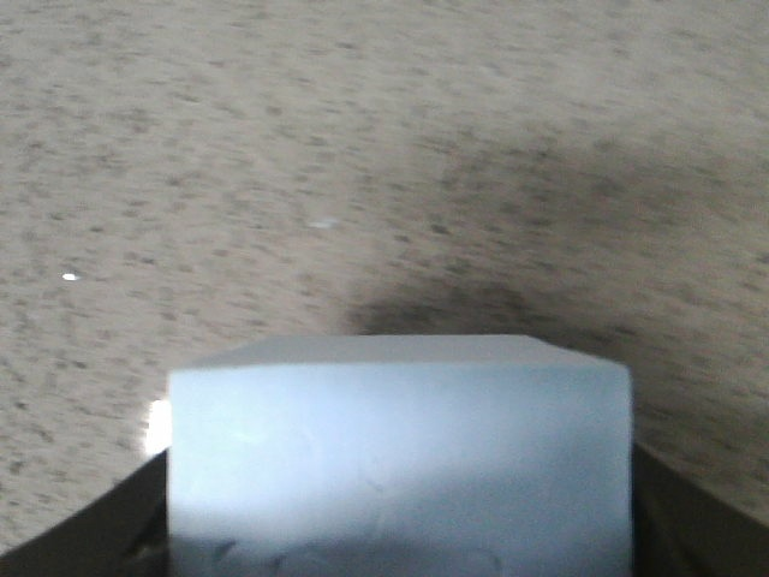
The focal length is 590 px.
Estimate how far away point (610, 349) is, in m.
0.158
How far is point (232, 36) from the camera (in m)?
0.180
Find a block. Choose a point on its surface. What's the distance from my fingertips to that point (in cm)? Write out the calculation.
Where the fingertips would meet: at (392, 435), depth ~ 11.7 cm
Block: at (332, 456), depth ~ 7.4 cm
Forward = object depth - fingertip depth = 7.4 - 11.7 = -4.3 cm
Right of the fingertips ~ -0.8 cm
Down from the fingertips ~ -0.9 cm
Straight-line distance = sqrt(forward**2 + right**2 + down**2) = sqrt((-4.3)**2 + (-0.8)**2 + (-0.9)**2) = 4.5 cm
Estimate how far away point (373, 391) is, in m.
0.075
